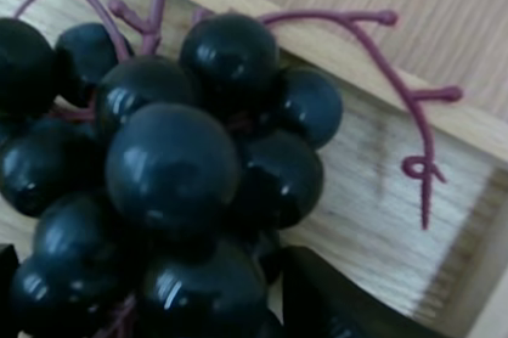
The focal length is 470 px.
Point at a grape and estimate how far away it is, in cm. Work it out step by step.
Location: (171, 170)
Edge pixels: (109, 146), (234, 193)
Apparent span = √((234 - 109)² + (193 - 146)²) = 134 px
Physical span ≈ 2.1 cm
Distance = focal length · physical span / apparent span = 470 · 2.1 / 134 = 7.4 cm
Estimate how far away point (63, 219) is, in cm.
8.0
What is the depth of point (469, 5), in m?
0.127
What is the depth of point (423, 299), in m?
0.125
